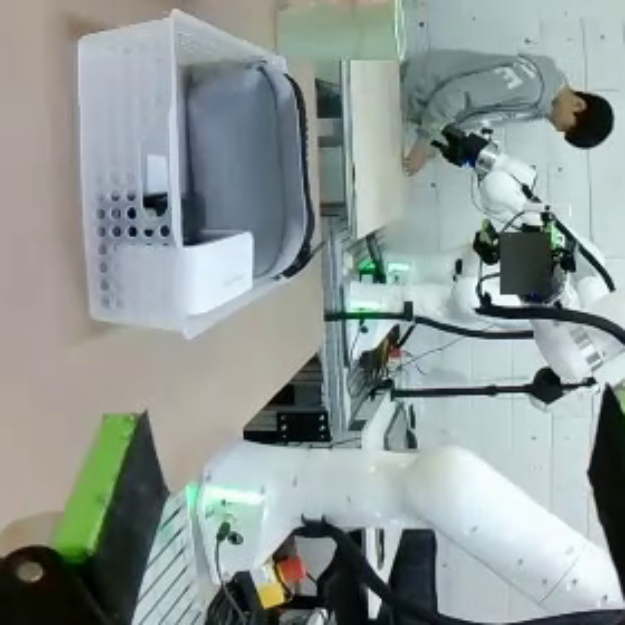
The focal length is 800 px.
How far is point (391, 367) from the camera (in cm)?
283.1
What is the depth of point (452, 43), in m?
4.122
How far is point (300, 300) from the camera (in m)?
1.124
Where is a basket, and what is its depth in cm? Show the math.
Pixel: (123, 150)
Opposite edges: (180, 12), (180, 331)
Size in pixels = 331 - 12 = 319 px
Actual size ≈ 21.2 cm
Depth = focal length · actual size / size in pixels = 800 · 21.2 / 319 = 53.2 cm
